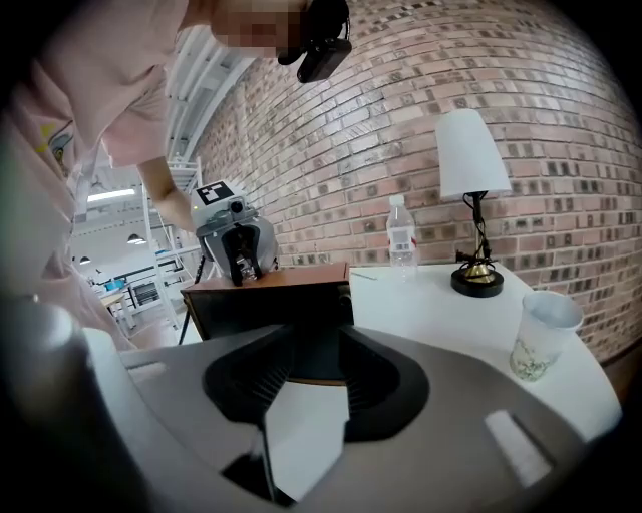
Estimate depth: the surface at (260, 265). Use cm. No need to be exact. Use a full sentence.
The estimated depth of the surface at (260, 265) from the camera is 17 centimetres.
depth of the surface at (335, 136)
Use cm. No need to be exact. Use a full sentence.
The surface at (335, 136) is at a depth of 50 centimetres.
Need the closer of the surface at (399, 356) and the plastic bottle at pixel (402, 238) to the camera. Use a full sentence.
Between the surface at (399, 356) and the plastic bottle at pixel (402, 238), the one closer to the camera is the surface at (399, 356).
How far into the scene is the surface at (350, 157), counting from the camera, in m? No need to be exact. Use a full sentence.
The surface at (350, 157) appears at a camera distance of 0.50 metres.
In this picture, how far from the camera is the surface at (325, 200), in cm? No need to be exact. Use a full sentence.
From where the picture was taken, the surface at (325, 200) is about 61 centimetres away.
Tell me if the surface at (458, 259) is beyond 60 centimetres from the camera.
no
